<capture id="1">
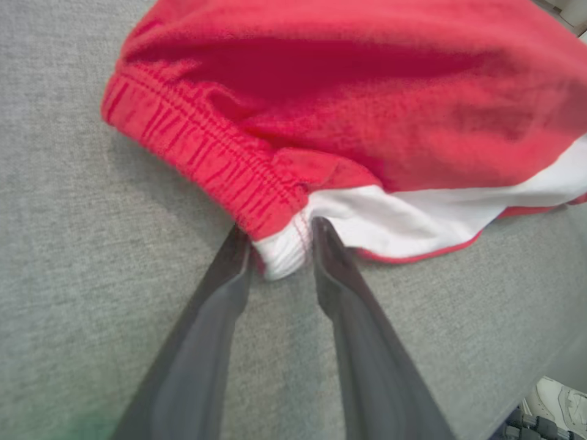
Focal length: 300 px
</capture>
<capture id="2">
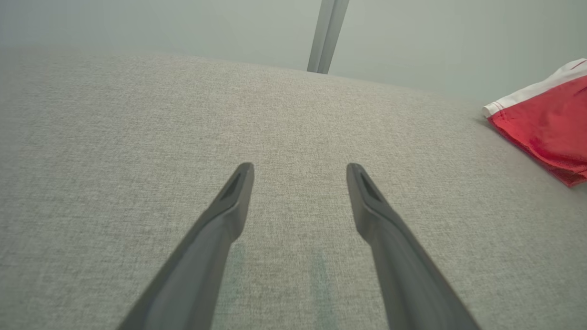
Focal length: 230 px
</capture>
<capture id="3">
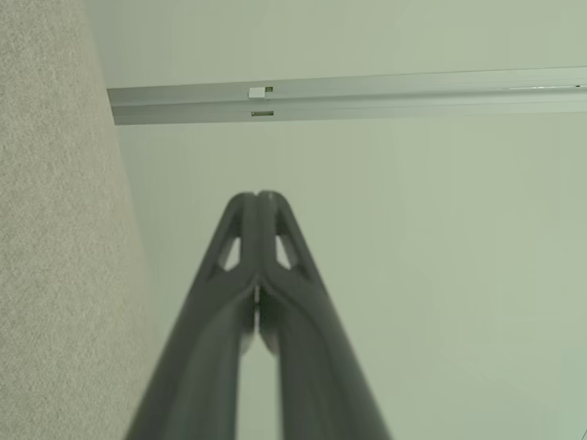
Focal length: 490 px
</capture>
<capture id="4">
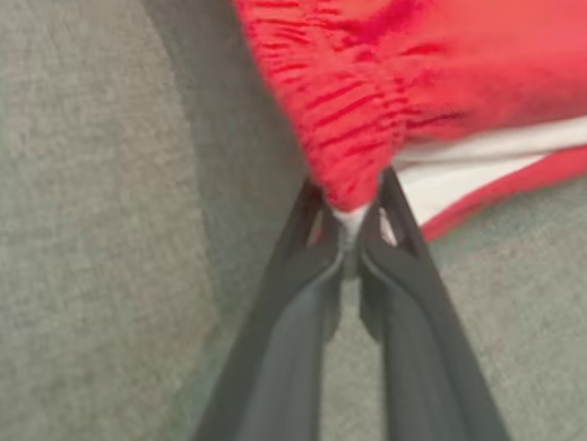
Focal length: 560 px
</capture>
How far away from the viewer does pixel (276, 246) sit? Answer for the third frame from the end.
13.8 cm

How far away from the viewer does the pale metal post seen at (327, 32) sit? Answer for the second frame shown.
63.1 cm

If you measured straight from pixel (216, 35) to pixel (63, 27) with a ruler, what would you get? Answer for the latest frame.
4.0 cm

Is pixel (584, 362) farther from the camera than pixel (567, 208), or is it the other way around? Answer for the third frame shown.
Pixel (584, 362)

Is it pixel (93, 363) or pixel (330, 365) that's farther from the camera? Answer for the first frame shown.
Pixel (330, 365)

